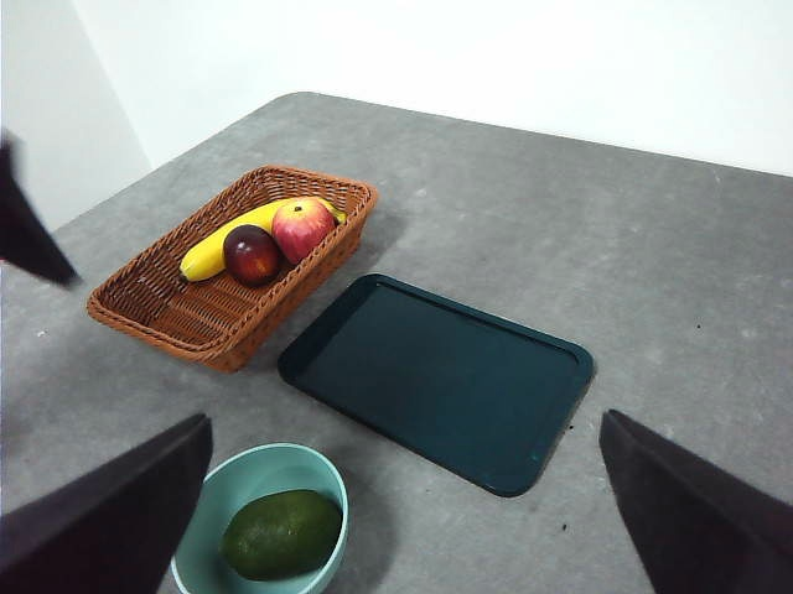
Suppose the image were accidentally flipped left-to-right. On which side of centre would the dark maroon round fruit at pixel 252,253 then be, right or left? Answer: right
If only the right half of the picture were blacked out, would the dark maroon round fruit at pixel 252,253 be mostly blacked out too? Answer: no
Could the gripper sweep through the whole right half of the photo and hit the brown wicker basket at pixel 162,316? Answer: no
On a crowded shelf, which would be easier to squeeze into a gap, the brown wicker basket at pixel 162,316 or the dark maroon round fruit at pixel 252,253? Answer: the dark maroon round fruit
